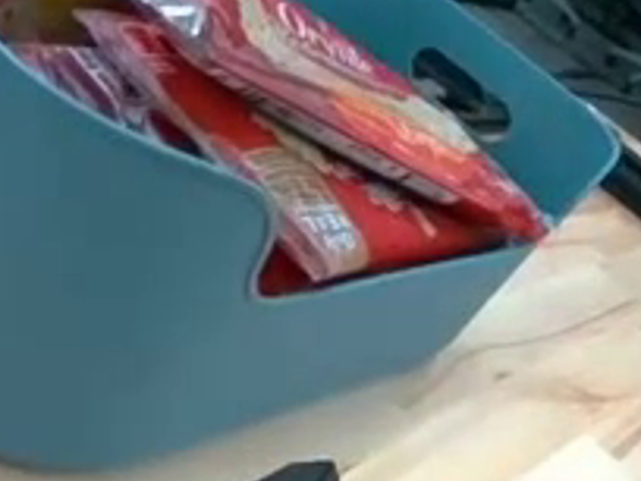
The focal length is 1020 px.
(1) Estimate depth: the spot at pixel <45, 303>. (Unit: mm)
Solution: 282 mm
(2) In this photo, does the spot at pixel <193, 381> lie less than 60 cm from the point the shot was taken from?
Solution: yes
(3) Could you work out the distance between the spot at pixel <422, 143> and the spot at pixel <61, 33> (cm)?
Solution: 12.3 cm
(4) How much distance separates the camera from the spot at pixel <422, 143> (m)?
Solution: 0.377 m
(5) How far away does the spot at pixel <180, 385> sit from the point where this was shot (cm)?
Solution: 31.2 cm
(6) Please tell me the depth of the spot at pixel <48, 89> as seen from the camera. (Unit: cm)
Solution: 25.0 cm
